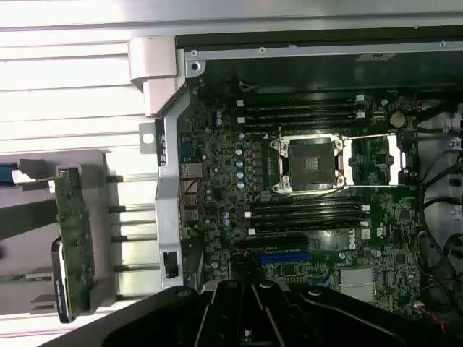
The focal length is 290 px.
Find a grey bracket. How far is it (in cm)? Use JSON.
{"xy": [156, 64], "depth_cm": 20.6}
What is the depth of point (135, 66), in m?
0.21
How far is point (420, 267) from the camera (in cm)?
36.9
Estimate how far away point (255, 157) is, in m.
0.35
